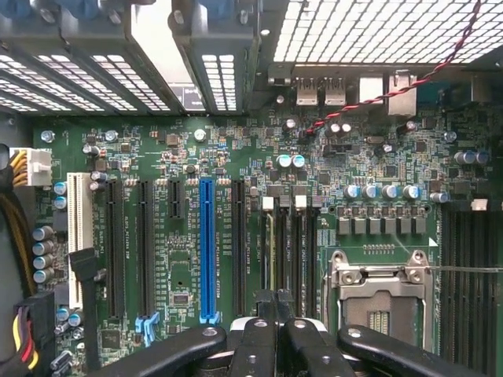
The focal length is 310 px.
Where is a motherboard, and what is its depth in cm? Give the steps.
Position in the image: (201, 212)
Edge pixels: (33, 247), (444, 231)
Span in pixels = √((444 - 33)² + (247 - 231)²) = 411 px
Physical span ≈ 27.6 cm
Distance = focal length × physical span / span in pixels = 310 × 27.6 / 411 = 20.8 cm
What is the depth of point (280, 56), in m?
0.164
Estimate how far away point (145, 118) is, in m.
0.207
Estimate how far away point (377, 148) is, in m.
0.210
